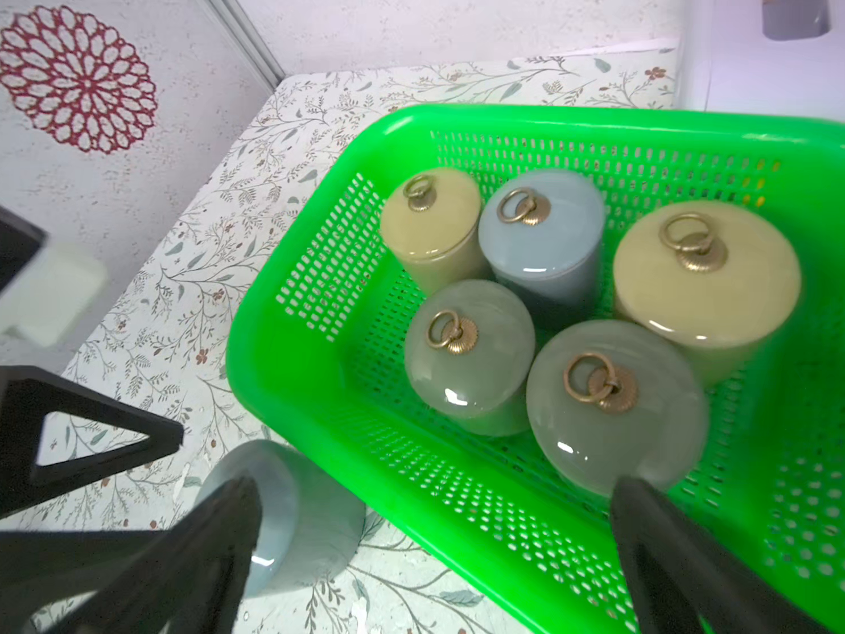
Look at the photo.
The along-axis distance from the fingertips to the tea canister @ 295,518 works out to 7.8 cm.
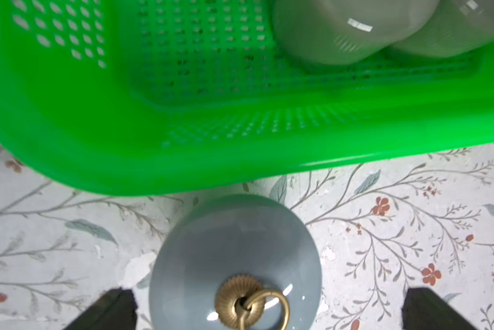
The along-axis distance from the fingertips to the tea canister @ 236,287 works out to 2.2 cm.
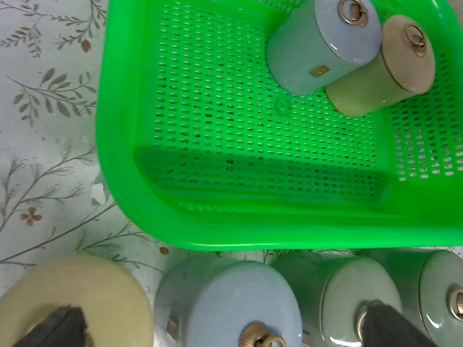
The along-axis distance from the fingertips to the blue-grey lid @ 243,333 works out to 5.0 cm.
